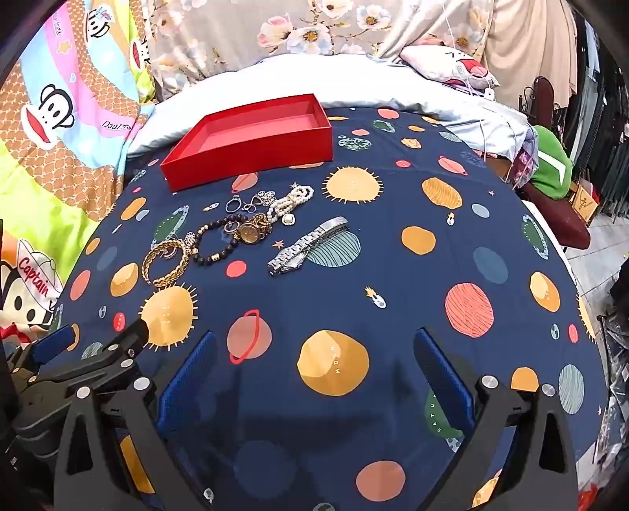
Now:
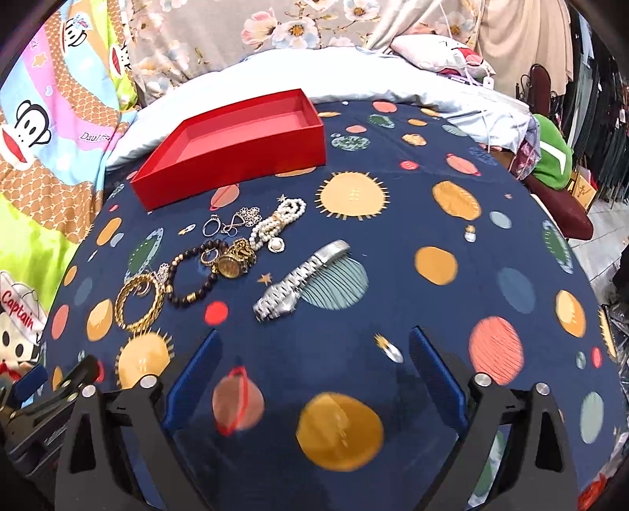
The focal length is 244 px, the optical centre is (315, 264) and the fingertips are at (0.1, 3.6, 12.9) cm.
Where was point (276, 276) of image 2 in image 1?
[287, 243]
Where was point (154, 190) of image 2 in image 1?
[179, 174]
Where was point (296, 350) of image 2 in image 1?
[301, 296]
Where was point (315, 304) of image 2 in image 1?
[317, 263]
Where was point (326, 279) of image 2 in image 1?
[328, 245]
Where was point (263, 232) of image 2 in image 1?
[278, 209]
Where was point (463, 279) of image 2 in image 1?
[441, 252]
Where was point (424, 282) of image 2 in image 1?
[407, 251]
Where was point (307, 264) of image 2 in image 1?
[313, 233]
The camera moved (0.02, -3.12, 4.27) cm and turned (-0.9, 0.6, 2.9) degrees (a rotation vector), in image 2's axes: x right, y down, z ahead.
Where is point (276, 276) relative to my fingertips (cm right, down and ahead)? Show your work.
In image 1: (287, 243)
Lens distortion: small
Corrected for the turn = (287, 243) rotated by (0.9, -0.6, -2.9) degrees = (283, 241)
Shift in y = 241 - 276 = -35 px
Pixels from centre = 241 - 264 = -23 px
Depth = (focal length * move down - pixels from centre * move ahead) / shift = (244 * (-3.12) - (-23) * 4.27) / (-35) = (-761.28 - (-98.21)) / (-35) = -663.07 / (-35) = 18.9 cm
Right of the camera = (x - centre x) * depth / focal length = (276 - 315) * 18.9 / 244 = -3.0 cm
Down from the camera = (y - centre y) * depth / focal length = (276 - 264) * 18.9 / 244 = 0.9 cm
From the fingertips = (right, down, depth) - fingertips = (-3.0, 0.9, 18.9) - (0.1, 3.6, 12.9) = (-3.1, -2.7, 6.0) cm
Between the fingers? no
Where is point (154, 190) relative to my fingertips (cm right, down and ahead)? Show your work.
In image 1: (179, 174)
Lens distortion: too large to triangulate
Depth by eye: about 24.1 cm
Right of the camera: about -19.7 cm
Down from the camera: about -9.1 cm
From the fingertips = (right, down, depth) - fingertips = (-19.7, -9.1, 24.1) - (0.1, 3.6, 12.9) = (-19.8, -12.7, 11.2) cm
Between the fingers? no
